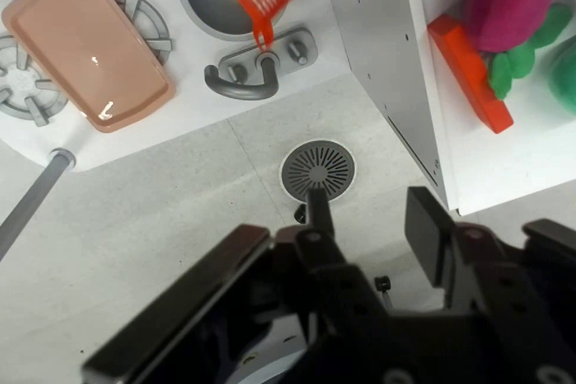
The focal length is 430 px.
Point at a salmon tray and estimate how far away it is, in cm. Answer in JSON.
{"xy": [89, 49], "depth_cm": 63.4}
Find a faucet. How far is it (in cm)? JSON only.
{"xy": [244, 91], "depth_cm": 51.8}
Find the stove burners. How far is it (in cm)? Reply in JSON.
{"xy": [37, 114], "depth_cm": 67.7}
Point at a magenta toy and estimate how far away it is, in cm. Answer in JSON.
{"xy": [512, 5], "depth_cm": 24.1}
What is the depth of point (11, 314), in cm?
154.0
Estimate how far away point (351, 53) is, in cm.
61.8
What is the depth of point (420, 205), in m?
0.159
